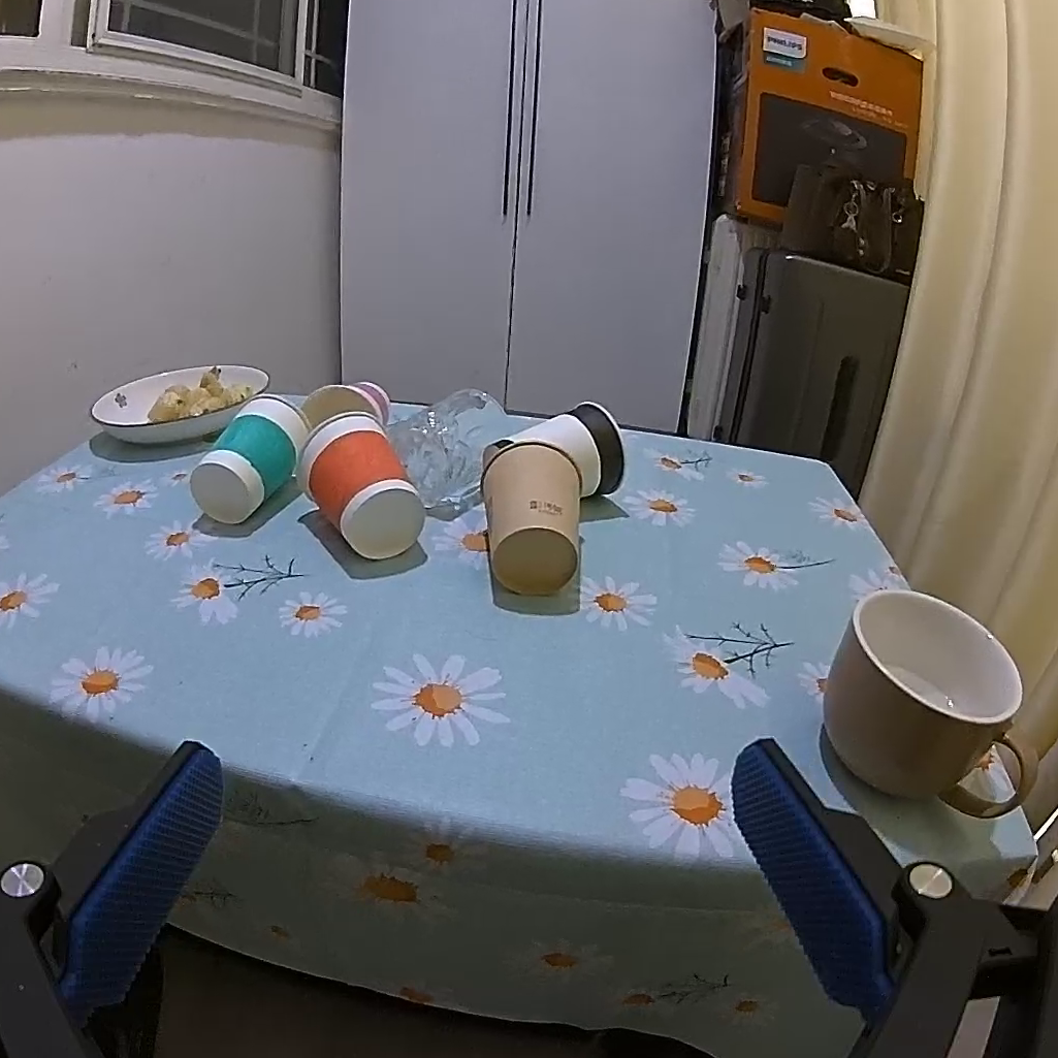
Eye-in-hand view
[request] Does the orange-sleeved cup seen at (352, 474) measure over 2 inches across? (yes/no)
[reply] Yes
[request] is the brown paper cup seen at (530, 483) less than 0.9 inches across
(yes/no)
[reply] No
[request] which way does the teal-sleeved cup seen at (254, 459) move in the image to get to the beige mug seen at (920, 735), up or down?
[reply] down
